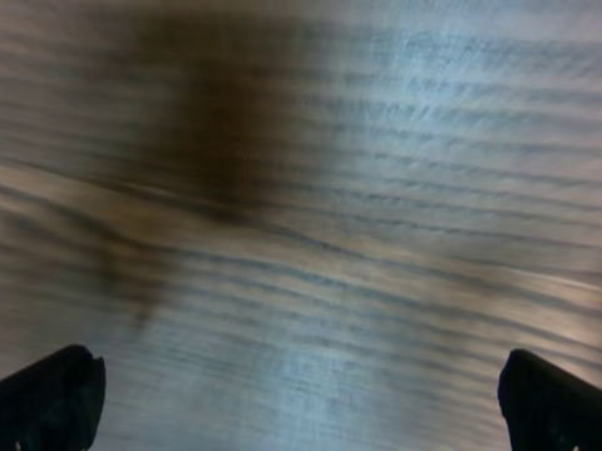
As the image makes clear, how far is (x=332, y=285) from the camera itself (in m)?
0.103

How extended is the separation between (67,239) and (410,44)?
92 mm

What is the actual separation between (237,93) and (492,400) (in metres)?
0.107

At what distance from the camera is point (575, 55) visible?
8.9cm

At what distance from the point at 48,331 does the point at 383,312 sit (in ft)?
0.289

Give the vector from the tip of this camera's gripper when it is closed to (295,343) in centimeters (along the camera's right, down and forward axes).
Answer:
(0.1, -0.3, 1.3)

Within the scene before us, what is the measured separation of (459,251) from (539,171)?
2.6cm

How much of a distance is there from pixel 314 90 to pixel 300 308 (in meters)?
0.053

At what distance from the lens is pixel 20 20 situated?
0.276 ft

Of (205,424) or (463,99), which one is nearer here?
(463,99)

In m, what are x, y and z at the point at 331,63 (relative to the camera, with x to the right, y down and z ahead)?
(0.007, -0.035, 0.088)

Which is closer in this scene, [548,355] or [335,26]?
[335,26]

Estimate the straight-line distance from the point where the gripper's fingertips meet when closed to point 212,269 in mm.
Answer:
30

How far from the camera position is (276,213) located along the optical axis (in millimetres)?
98

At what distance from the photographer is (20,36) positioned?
8.5 cm

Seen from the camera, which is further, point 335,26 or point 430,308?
point 430,308

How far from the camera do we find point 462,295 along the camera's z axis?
0.105m

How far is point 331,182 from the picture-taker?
0.315 feet

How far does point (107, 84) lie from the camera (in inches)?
3.47

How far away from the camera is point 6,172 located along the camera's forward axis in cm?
9.3

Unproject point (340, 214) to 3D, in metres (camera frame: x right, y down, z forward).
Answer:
(0.009, -0.003, 0.098)

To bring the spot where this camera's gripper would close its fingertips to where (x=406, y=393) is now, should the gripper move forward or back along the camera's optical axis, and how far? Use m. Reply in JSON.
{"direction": "forward", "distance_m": 0.019}

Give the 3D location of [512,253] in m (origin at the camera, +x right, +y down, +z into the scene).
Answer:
(0.053, 0.007, 0.103)

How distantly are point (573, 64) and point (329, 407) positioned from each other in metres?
0.104

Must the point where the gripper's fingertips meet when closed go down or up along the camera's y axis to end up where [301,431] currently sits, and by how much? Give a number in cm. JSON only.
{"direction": "down", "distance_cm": 2.5}
